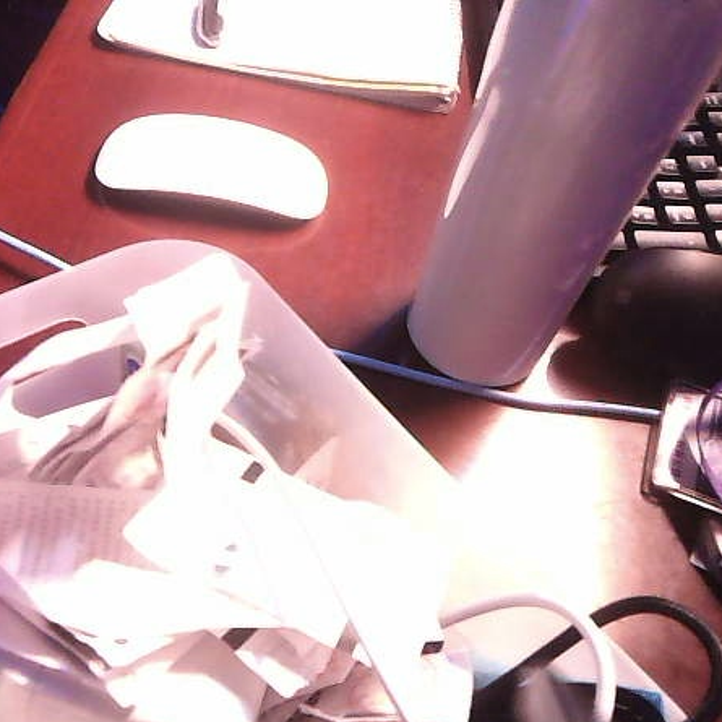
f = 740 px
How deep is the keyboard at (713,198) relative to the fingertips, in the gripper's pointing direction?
31.1 centimeters
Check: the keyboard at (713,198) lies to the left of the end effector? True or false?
False
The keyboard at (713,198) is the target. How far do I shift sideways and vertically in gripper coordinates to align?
Right 19.0 centimeters and down 3.3 centimeters
